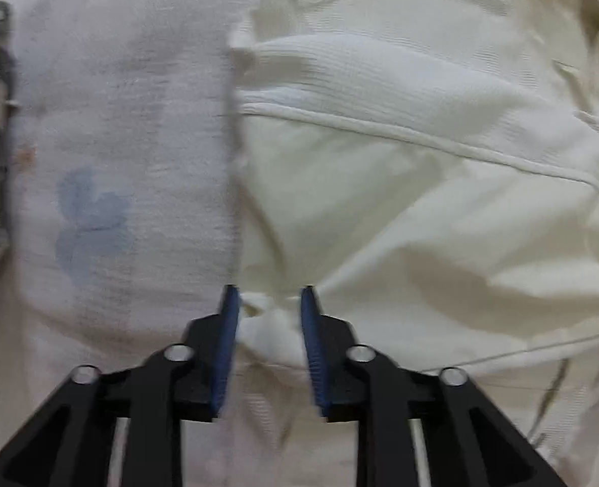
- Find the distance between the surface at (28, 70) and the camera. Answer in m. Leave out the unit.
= 0.188
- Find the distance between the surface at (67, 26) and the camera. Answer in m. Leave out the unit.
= 0.185
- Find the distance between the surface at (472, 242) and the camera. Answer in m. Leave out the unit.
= 0.146
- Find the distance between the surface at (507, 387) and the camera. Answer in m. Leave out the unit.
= 0.156
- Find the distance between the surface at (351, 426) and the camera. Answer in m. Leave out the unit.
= 0.168
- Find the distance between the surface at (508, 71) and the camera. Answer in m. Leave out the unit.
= 0.162
